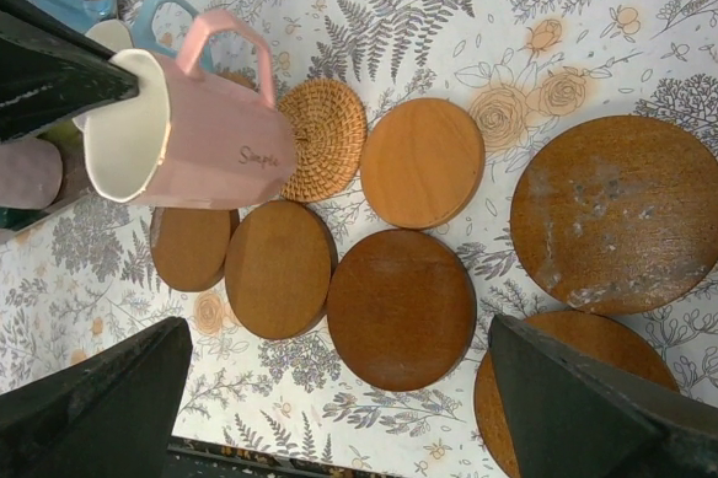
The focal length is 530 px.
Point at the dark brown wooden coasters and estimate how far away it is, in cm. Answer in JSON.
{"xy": [620, 211], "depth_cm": 28.5}
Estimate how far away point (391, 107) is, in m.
0.381
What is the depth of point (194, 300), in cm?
48.5
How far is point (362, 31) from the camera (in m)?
0.400
